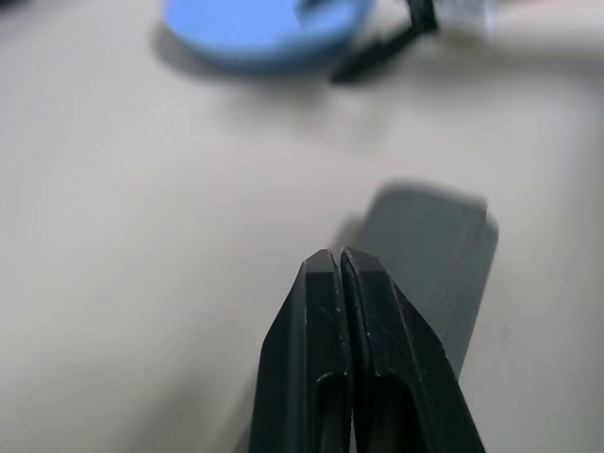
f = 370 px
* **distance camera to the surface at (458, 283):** 6 in
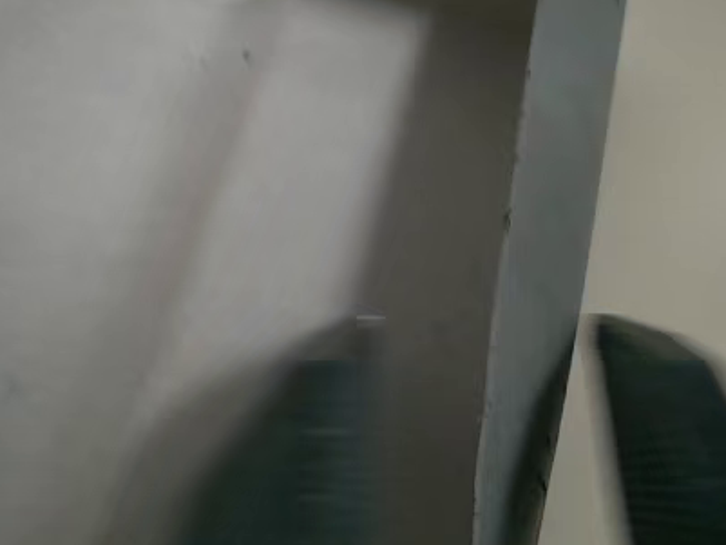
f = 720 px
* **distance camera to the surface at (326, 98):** 5 in
